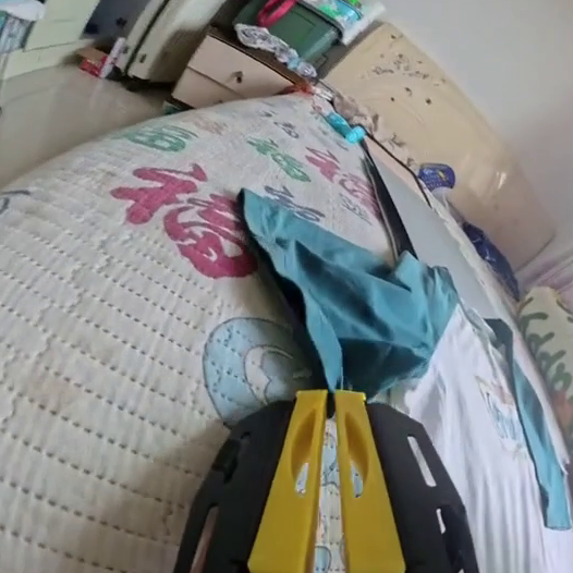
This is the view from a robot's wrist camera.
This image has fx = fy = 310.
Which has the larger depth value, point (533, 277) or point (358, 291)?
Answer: Point (533, 277)
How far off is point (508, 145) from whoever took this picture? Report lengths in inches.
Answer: About 115.9 inches
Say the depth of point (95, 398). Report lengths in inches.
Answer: About 7.7 inches
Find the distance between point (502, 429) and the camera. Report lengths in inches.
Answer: About 20.3 inches
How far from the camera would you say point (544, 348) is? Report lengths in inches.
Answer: About 69.4 inches
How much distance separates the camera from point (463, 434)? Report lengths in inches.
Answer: About 15.7 inches
